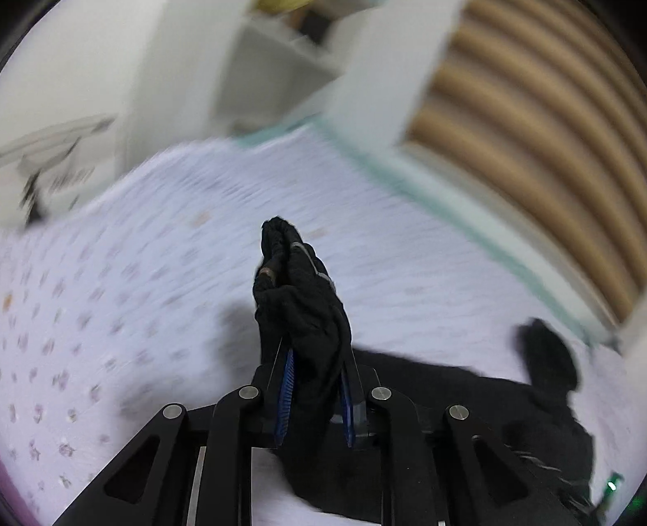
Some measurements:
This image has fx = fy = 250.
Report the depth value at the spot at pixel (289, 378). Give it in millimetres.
Around 87 millimetres.
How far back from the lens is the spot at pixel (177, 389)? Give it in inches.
Around 6.8 inches.
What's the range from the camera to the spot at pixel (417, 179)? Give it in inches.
Around 32.6 inches.
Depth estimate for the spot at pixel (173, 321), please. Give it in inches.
Around 8.6 inches.
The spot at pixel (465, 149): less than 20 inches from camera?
No.
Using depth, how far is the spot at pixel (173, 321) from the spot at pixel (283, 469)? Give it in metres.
Around 0.176 metres.
